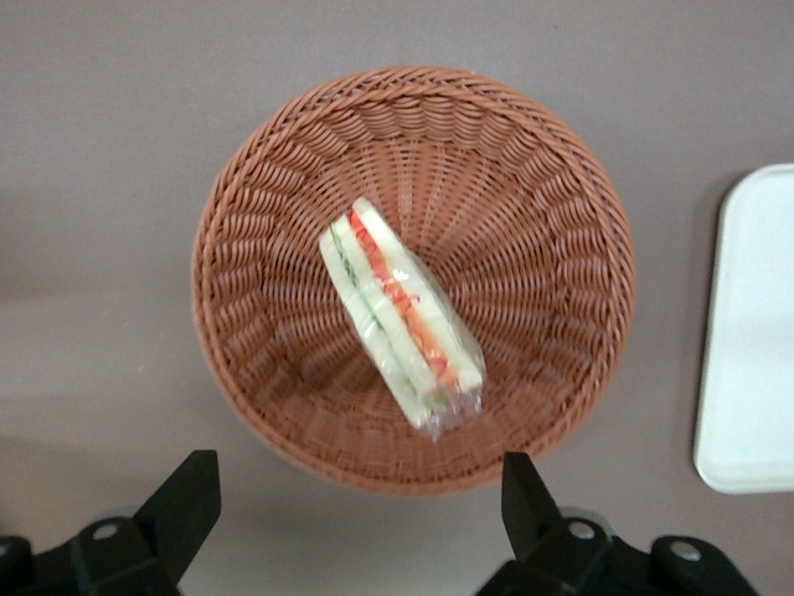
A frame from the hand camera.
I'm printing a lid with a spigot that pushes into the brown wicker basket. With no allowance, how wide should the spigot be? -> 27.3 cm.
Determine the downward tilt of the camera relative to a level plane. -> 75 degrees.
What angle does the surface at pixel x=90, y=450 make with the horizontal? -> 0 degrees.
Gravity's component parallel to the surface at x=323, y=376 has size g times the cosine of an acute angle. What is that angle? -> 84 degrees.
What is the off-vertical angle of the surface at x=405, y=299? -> 50 degrees.
